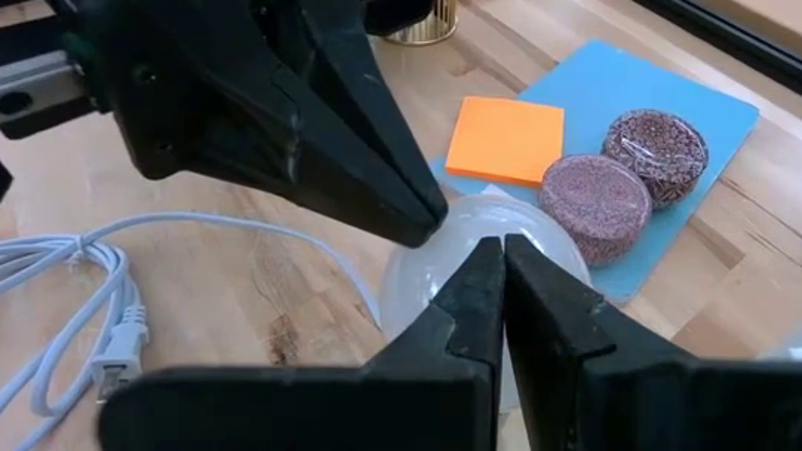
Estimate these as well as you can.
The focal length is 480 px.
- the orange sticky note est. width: 7.7 cm
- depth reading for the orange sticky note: 33.9 cm
